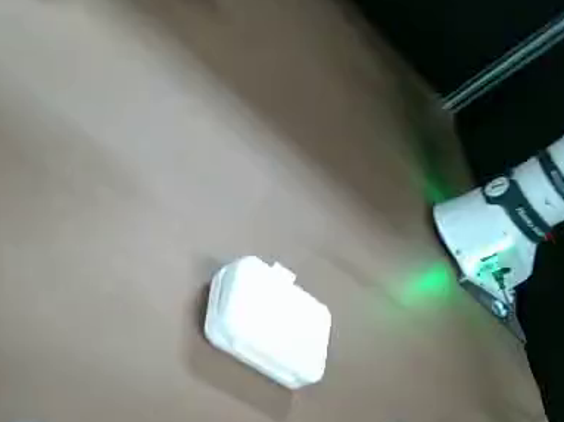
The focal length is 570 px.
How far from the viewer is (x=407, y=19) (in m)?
1.45

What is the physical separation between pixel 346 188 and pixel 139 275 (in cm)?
43.1

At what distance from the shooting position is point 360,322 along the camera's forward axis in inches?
24.98

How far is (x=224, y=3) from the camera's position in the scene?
83.3cm

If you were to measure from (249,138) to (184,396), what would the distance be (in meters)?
0.35

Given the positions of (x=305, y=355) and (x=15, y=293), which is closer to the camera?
(x=15, y=293)

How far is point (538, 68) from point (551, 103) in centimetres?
15.7

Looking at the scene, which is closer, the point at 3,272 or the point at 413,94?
the point at 3,272

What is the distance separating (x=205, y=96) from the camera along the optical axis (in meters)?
0.65

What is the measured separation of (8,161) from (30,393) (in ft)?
0.56

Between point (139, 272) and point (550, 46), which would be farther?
point (550, 46)

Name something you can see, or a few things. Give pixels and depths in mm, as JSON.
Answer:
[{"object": "box", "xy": [270, 321], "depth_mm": 447}]

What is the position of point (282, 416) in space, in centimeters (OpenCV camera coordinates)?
(0.0, 16.9, 45.8)

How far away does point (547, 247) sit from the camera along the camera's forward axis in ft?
3.23

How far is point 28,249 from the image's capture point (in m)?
0.37

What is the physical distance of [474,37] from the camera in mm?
1467

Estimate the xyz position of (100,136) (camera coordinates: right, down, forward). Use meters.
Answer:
(-0.154, -0.064, 0.483)

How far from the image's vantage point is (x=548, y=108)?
4.312 ft
